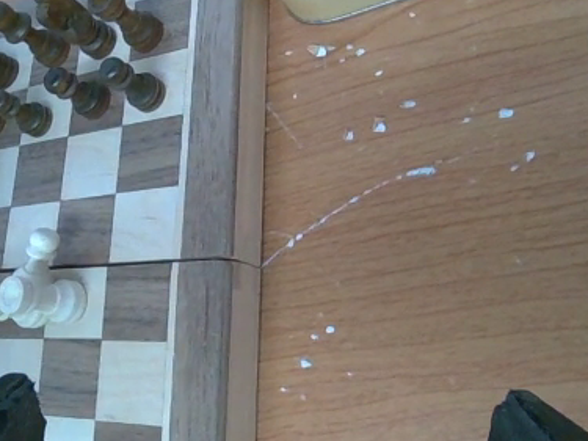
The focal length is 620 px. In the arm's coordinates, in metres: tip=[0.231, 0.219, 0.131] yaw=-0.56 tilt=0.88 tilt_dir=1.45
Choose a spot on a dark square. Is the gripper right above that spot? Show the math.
Dark square: at (135, 306)
Where the gripper would land: (447, 396)
Offset right in the picture ≈ -0.106 m
Offset up in the picture ≈ 0.032 m
Picture right, in the arm's axes = (cos(yaw), sin(yaw)) = (cos(-0.56), sin(-0.56)) = (0.847, -0.531)
Picture up, in the arm's axes = (-sin(yaw), cos(yaw)) = (0.531, 0.847)
Move = offset right * picture right + offset up * picture up = -0.106 * (0.847, -0.531) + 0.032 * (0.531, 0.847) = (-0.073, 0.083) m
Goal = tip + move = (0.231, 0.219) + (-0.073, 0.083) = (0.158, 0.302) m
Length of the move = sqrt((-0.073)^2 + 0.083^2) = 0.111 m
Lined up (within 0.02 m)? 0.111 >= 0.02, so no
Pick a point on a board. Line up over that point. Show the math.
Board: at (146, 385)
Where the gripper would land: (447, 396)
Offset right in the picture ≈ -0.101 m
Offset up in the picture ≈ 0.004 m
Picture right, in the arm's axes = (cos(yaw), sin(yaw)) = (cos(-0.56), sin(-0.56)) = (0.847, -0.531)
Picture up, in the arm's axes = (-sin(yaw), cos(yaw)) = (0.531, 0.847)
Move = offset right * picture right + offset up * picture up = -0.101 * (0.847, -0.531) + 0.004 * (0.531, 0.847) = (-0.083, 0.057) m
Goal = tip + move = (0.231, 0.219) + (-0.083, 0.057) = (0.148, 0.276) m
Length of the move = sqrt((-0.083)^2 + 0.057^2) = 0.101 m
Lined up to begin with (within 0.02 m)? 0.101 >= 0.02, so no
